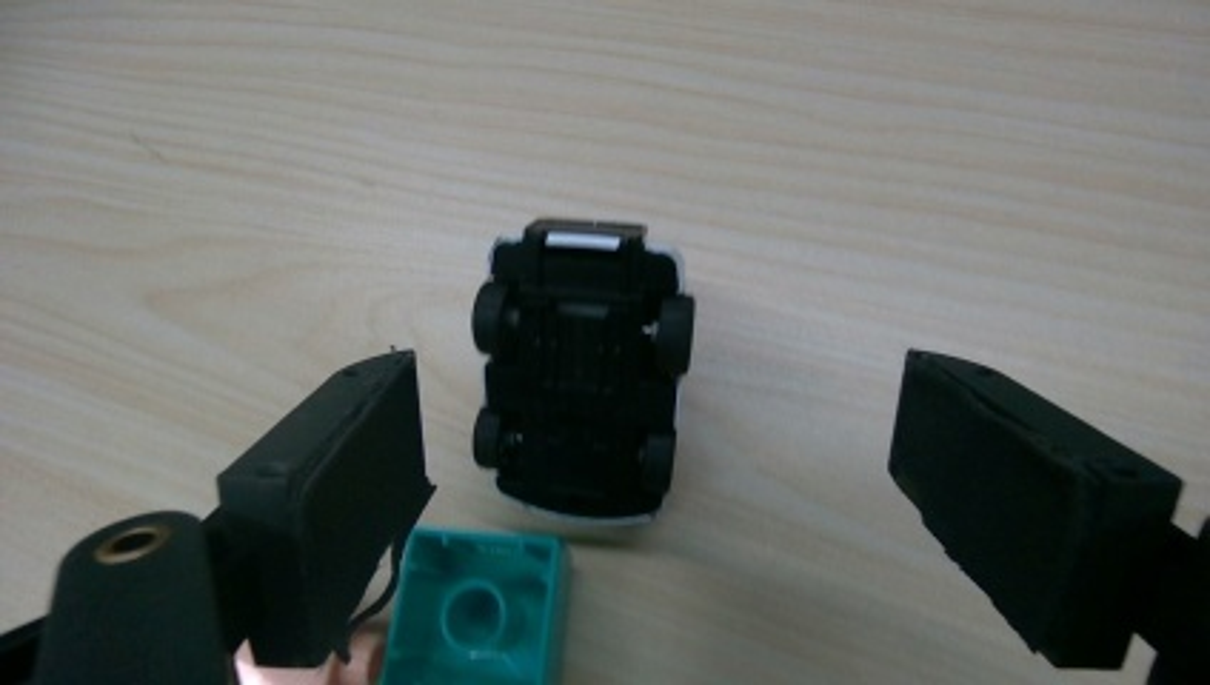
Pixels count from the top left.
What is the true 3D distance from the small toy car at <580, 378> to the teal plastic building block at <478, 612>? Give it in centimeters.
5.2 cm

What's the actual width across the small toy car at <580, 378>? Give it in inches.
Approximately 1.6 in.

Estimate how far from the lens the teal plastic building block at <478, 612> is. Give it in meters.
0.126 m or so.

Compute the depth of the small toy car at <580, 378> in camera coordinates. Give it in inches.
Roughly 5.0 in from the viewpoint.

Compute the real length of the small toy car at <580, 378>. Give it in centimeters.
Approximately 6.5 cm.

